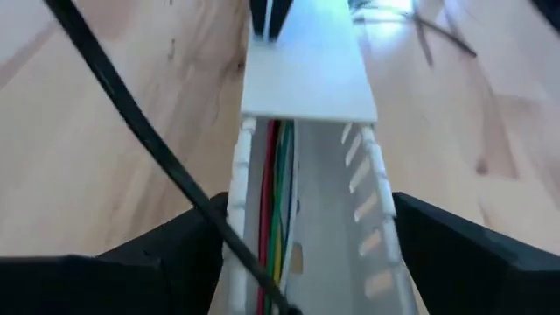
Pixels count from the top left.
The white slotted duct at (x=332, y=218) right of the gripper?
yep

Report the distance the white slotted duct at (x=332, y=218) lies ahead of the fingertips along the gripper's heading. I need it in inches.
0.7

